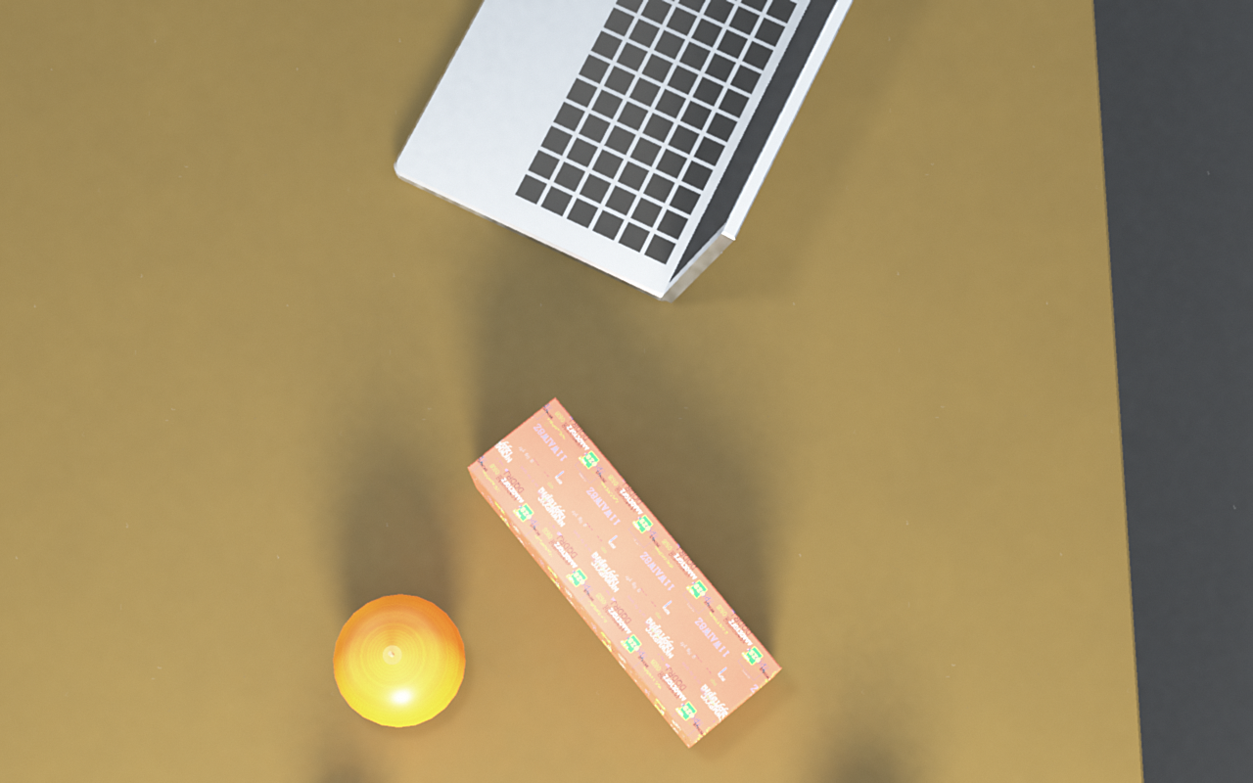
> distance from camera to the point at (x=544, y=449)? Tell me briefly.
Maybe 1.143 metres.
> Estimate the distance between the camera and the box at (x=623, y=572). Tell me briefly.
Estimated at 1.126 metres.
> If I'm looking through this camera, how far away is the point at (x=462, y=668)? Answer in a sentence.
I'd say 1.145 metres.
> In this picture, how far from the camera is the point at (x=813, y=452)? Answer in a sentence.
I'd estimate 1.218 metres.
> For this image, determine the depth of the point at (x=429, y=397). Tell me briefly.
Roughly 1.226 metres from the viewpoint.
